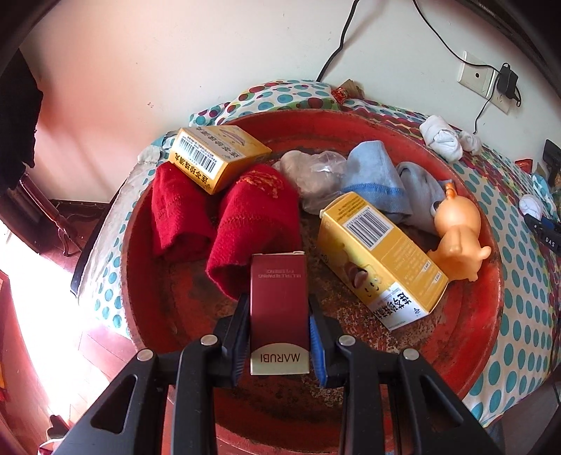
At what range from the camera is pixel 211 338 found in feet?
0.249

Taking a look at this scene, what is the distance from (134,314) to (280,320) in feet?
0.286

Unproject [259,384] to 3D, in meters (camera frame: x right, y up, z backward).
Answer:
(-0.011, -0.089, -0.113)

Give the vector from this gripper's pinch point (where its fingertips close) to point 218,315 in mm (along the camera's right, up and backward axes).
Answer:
(-39, -16, -8)

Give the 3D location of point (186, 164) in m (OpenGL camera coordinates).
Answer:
(-0.065, 0.056, -0.139)

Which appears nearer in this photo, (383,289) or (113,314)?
(383,289)

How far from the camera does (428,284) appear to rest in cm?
9.3

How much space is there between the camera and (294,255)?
0.355ft

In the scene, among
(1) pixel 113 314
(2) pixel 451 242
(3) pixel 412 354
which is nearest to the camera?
(3) pixel 412 354

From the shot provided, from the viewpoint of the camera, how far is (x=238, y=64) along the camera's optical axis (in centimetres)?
32.5

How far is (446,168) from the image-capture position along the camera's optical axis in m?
0.169

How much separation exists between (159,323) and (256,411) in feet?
0.282

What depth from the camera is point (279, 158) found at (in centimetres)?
22.4

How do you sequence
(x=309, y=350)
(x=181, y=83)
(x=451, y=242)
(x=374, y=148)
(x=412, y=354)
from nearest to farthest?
(x=412, y=354) → (x=309, y=350) → (x=451, y=242) → (x=374, y=148) → (x=181, y=83)

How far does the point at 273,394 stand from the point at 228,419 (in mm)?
37

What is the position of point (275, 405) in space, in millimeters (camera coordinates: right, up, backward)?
(-1, -101, -105)

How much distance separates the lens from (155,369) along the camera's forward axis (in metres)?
0.059

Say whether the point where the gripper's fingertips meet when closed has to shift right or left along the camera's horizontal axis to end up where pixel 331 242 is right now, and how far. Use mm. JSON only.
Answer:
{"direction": "right", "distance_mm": 34}

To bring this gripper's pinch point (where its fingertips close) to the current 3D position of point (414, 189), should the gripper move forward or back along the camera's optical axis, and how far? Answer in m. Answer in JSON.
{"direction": "forward", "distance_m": 0.022}

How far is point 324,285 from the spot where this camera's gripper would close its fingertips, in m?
0.038

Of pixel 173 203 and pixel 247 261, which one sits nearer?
pixel 247 261

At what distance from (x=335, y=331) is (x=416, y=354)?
0.121 feet

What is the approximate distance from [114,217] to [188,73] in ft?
1.215

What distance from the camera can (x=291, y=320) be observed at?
3.83 inches

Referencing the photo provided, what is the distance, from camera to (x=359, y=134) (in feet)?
0.753

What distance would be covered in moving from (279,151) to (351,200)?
139 millimetres

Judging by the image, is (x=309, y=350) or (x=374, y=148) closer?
(x=309, y=350)
